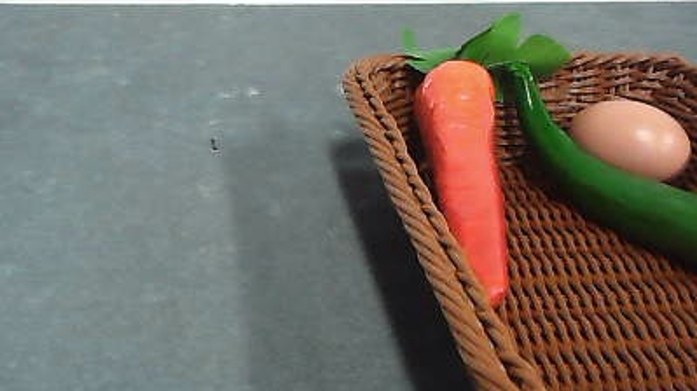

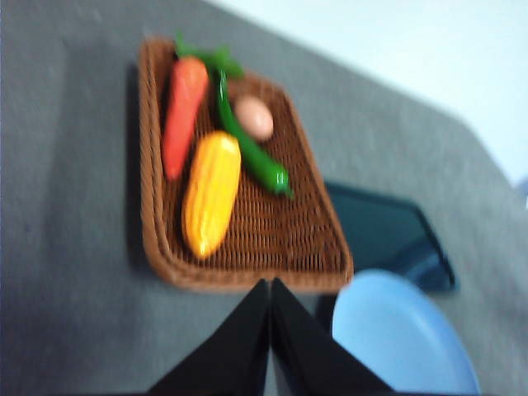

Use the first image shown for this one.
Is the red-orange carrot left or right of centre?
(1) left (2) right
2
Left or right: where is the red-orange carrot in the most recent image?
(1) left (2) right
1
